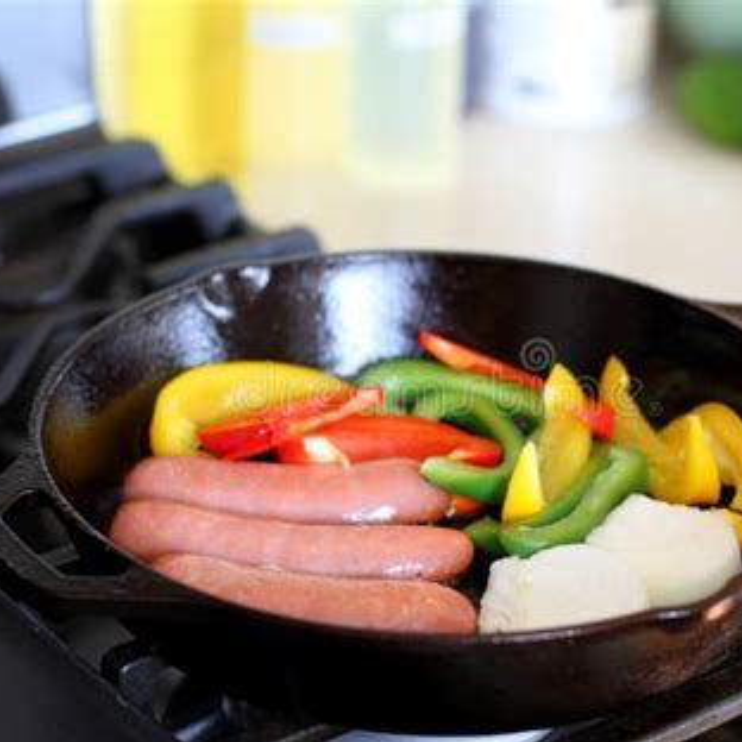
Q: I'm trying to figure out if the green bell pepper slice seen at (x=448, y=381) or the sausage seen at (x=291, y=543) is closer to the camera. Which?
(1) the green bell pepper slice
(2) the sausage
A: (2) the sausage
Q: How much length does the red bell pepper slice seen at (x=388, y=441) have?
(1) 24 mm
(2) 46 mm
(3) 86 mm
(4) 163 mm
A: (3) 86 mm
Q: I'm curious how wide the red bell pepper slice seen at (x=388, y=441) is.
(1) 127 mm
(2) 17 mm
(3) 65 mm
(4) 33 mm
A: (2) 17 mm
Q: How long does the sausage seen at (x=291, y=543) measure from end to end?
(1) 205 mm
(2) 83 mm
(3) 130 mm
A: (3) 130 mm
Q: How wide does the hand have to open to take the yellow bell pepper slice seen at (x=227, y=398)?
(1) 22 mm
(2) 46 mm
A: (1) 22 mm
